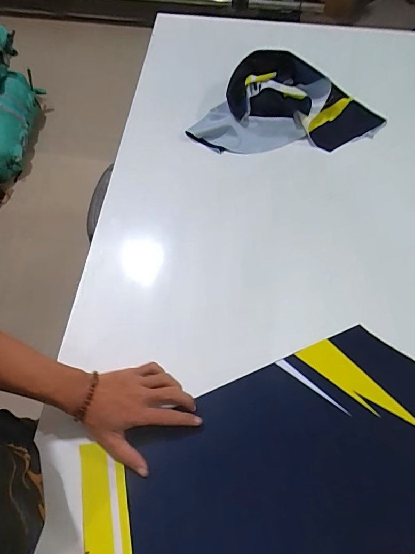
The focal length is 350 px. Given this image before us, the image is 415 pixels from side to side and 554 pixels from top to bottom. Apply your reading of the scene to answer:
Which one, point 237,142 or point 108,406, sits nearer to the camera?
point 108,406

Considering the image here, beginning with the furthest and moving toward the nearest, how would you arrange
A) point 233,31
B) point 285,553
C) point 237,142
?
point 233,31 > point 237,142 > point 285,553

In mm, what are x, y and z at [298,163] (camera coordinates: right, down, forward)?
(176, -220, 685)

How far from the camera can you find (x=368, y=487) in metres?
0.467

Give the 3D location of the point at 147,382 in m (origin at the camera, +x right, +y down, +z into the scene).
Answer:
(-0.082, 0.144, 0.482)

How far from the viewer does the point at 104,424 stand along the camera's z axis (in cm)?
46.0

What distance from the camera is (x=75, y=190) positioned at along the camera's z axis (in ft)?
5.333

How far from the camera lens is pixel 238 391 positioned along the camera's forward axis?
0.513 metres

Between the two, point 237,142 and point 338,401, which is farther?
point 237,142

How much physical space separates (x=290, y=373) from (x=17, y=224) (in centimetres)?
141.2

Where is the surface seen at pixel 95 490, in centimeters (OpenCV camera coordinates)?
(-15.0, 28.5, 47.2)

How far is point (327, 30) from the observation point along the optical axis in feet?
2.694

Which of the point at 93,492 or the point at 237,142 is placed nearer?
the point at 93,492

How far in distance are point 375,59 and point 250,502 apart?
938 mm

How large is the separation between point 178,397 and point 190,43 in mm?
807

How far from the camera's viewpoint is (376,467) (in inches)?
18.54

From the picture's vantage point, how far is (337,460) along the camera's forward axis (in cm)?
48.1

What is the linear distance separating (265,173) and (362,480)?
21.08 inches

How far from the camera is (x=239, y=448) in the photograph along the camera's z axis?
0.501m

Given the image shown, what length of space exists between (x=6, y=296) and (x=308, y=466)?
1260 millimetres

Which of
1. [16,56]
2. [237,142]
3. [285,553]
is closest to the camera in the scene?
[285,553]

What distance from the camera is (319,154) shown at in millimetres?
677

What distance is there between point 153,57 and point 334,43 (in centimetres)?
43.0
